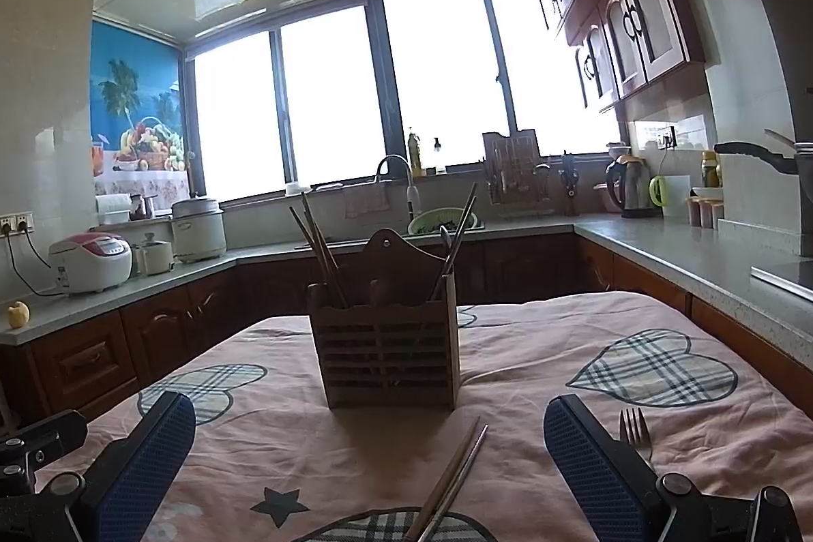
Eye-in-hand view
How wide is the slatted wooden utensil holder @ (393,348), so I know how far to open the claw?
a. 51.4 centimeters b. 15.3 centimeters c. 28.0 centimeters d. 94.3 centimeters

b. 15.3 centimeters

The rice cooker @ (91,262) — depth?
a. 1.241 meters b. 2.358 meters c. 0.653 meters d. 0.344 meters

a. 1.241 meters

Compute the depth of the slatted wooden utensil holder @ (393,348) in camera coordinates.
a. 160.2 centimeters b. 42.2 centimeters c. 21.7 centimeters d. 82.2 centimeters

b. 42.2 centimeters

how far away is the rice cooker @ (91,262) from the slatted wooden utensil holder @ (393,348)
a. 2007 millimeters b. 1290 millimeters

b. 1290 millimeters

